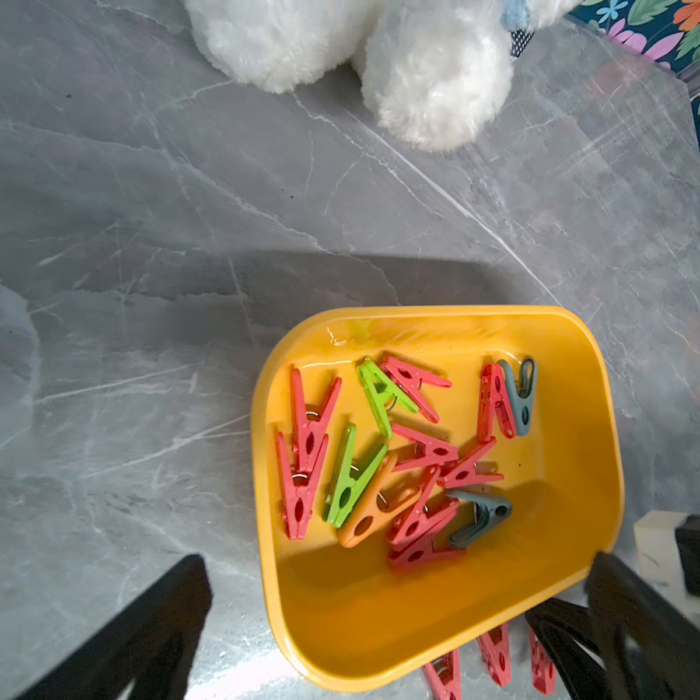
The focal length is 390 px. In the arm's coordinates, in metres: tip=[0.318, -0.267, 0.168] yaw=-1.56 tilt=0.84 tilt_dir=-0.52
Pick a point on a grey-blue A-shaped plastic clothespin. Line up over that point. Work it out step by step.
Grey-blue A-shaped plastic clothespin: at (492, 506)
Going straight down, the gripper lands at: (280, 503)
Offset right in the picture: about 0.146 m
Offset up in the picture: about -0.012 m
Picture right, in the arm's axes = (cos(yaw), sin(yaw)) = (cos(-1.56), sin(-1.56)) = (0.011, -1.000)
Picture up, in the arm's axes = (-sin(yaw), cos(yaw)) = (1.000, 0.011)
Move = offset right * picture right + offset up * picture up = 0.146 * (0.011, -1.000) + (-0.012) * (1.000, 0.011) = (-0.010, -0.146) m
New position = tip + move = (0.318, -0.267) + (-0.010, -0.146) = (0.308, -0.413) m
Distance to move = sqrt((-0.010)^2 + (-0.146)^2) = 0.146 m
Lined up before moving (within 0.02 m)? 0.146 >= 0.02, so no
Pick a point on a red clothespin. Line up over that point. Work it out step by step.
Red clothespin: at (305, 450)
Going straight down, the gripper lands at: (280, 503)
Offset right in the picture: about 0.011 m
Offset up in the picture: about 0.027 m
Picture right, in the arm's axes = (cos(yaw), sin(yaw)) = (cos(-1.56), sin(-1.56)) = (0.011, -1.000)
Picture up, in the arm's axes = (-sin(yaw), cos(yaw)) = (1.000, 0.011)
Move = offset right * picture right + offset up * picture up = 0.011 * (0.011, -1.000) + 0.027 * (1.000, 0.011) = (0.027, -0.011) m
New position = tip + move = (0.318, -0.267) + (0.027, -0.011) = (0.345, -0.278) m
Distance to move = sqrt(0.027^2 + (-0.011)^2) = 0.029 m
Lined up before moving (within 0.02 m)? 0.029 >= 0.02, so no
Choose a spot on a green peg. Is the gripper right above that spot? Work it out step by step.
Green peg: at (349, 487)
Going straight down, the gripper lands at: (280, 503)
Offset right in the picture: about 0.040 m
Offset up in the picture: about 0.006 m
Picture right, in the arm's axes = (cos(yaw), sin(yaw)) = (cos(-1.56), sin(-1.56)) = (0.011, -1.000)
Picture up, in the arm's axes = (-sin(yaw), cos(yaw)) = (1.000, 0.011)
Move = offset right * picture right + offset up * picture up = 0.040 * (0.011, -1.000) + 0.006 * (1.000, 0.011) = (0.006, -0.040) m
New position = tip + move = (0.318, -0.267) + (0.006, -0.040) = (0.324, -0.307) m
Distance to move = sqrt(0.006^2 + (-0.040)^2) = 0.040 m
Lined up (within 0.02 m)? 0.040 >= 0.02, so no
